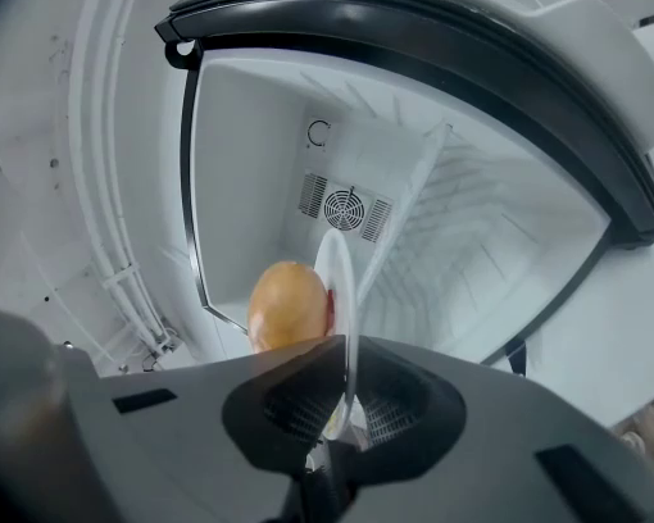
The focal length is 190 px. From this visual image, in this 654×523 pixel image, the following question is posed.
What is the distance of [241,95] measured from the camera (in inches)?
6.85

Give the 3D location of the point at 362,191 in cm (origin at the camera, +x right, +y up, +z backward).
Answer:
(6.3, 12.8, -33.7)

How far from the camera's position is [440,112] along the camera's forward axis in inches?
3.90

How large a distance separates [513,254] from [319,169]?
34.8cm

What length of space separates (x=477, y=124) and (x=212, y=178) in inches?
10.92

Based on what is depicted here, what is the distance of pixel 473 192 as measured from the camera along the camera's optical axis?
0.867ft

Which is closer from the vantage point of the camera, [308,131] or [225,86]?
[225,86]

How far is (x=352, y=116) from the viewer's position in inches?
10.57

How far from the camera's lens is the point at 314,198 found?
37.9 cm

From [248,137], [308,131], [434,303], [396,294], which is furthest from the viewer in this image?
[396,294]

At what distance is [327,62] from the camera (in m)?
0.095

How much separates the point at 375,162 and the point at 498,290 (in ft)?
0.914

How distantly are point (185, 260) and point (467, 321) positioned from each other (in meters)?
2.030

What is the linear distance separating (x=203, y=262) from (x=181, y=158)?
0.490 ft

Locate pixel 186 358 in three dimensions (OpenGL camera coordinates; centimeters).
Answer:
(-241.5, -168.1, -287.3)

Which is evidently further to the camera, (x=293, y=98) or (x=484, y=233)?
(x=484, y=233)

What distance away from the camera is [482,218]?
275 mm

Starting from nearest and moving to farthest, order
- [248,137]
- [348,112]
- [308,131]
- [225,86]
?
[225,86], [248,137], [348,112], [308,131]

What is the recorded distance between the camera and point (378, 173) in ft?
1.017

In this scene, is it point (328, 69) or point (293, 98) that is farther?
point (293, 98)

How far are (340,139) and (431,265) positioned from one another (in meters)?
0.306

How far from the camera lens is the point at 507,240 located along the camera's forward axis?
0.691 feet

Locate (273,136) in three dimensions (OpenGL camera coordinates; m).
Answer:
(-0.089, 0.194, -0.269)
